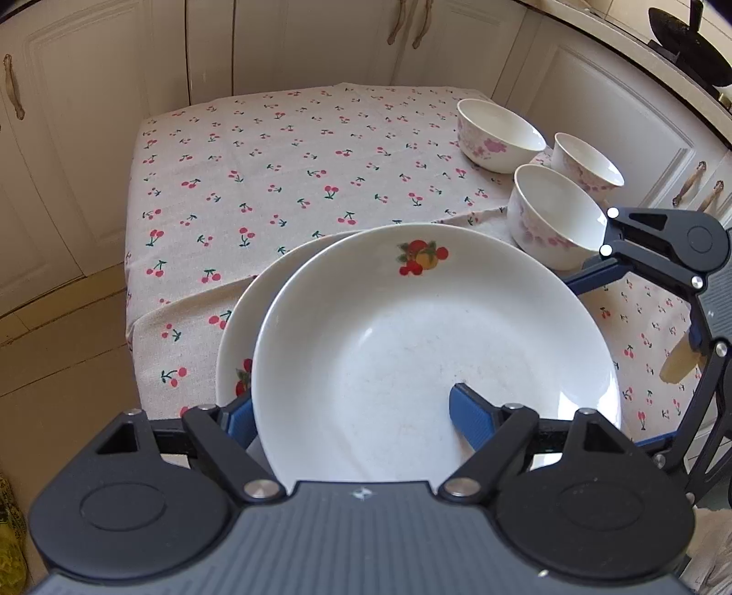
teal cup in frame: No
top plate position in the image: (435, 347)
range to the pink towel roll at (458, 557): No pink towel roll visible
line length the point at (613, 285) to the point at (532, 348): 21.1 cm
